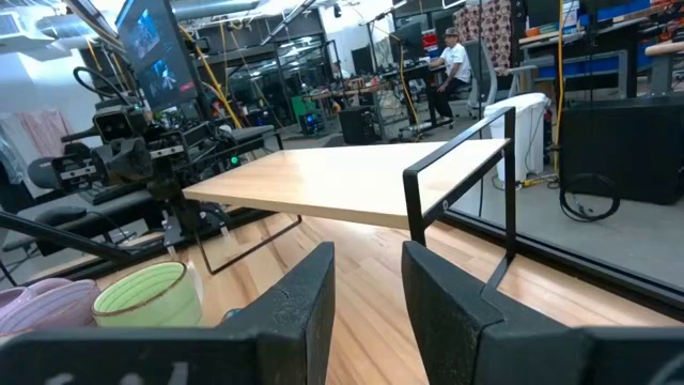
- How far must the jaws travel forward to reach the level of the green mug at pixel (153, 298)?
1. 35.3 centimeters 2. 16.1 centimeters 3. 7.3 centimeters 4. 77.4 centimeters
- 2
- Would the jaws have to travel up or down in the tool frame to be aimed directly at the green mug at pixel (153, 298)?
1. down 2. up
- 1
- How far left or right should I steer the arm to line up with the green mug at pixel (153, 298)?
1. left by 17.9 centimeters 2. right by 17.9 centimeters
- 1
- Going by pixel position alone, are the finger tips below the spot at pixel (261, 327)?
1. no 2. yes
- 1
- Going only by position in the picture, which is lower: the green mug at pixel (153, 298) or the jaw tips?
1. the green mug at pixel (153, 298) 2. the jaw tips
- 1
